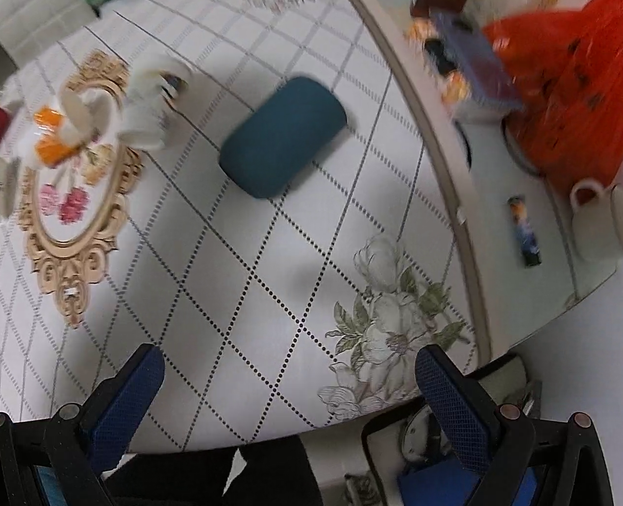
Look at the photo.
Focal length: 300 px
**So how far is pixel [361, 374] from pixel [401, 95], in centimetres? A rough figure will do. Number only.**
32

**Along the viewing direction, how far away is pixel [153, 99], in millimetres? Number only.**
248

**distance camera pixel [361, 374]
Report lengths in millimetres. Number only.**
272

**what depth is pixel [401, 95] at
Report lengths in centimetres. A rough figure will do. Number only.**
32

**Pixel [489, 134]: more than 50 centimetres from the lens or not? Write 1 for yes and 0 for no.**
0

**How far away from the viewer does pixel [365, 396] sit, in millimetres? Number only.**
269

